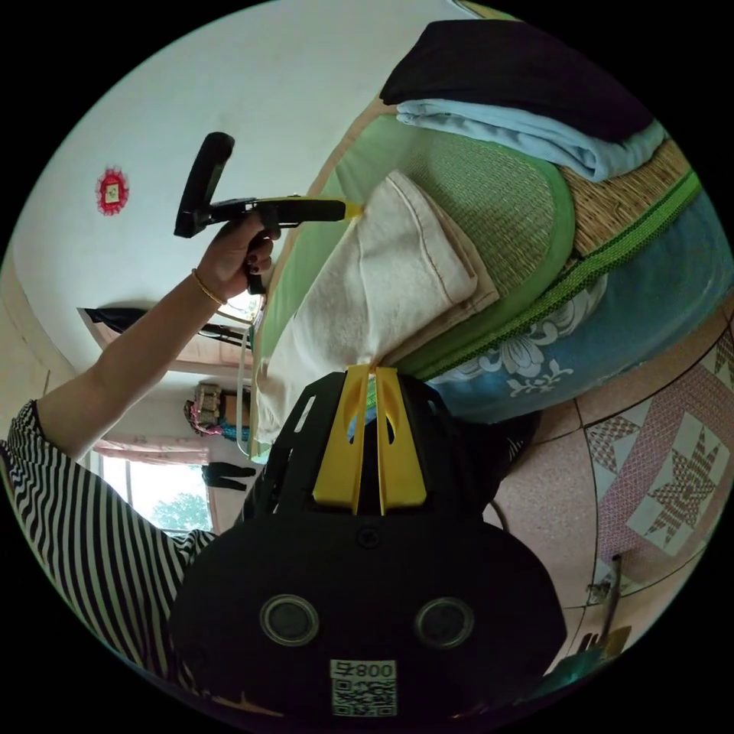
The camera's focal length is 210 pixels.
For this image, determine the depth of pixel 264,389. In cm, please. Digits only. Answer: 74.4
For this image, determine the depth of pixel 246,468. In cm, please. Digits only. Answer: 367.6
For this image, determine the depth of pixel 521,365. In cm, please. Digits only. Answer: 18.4
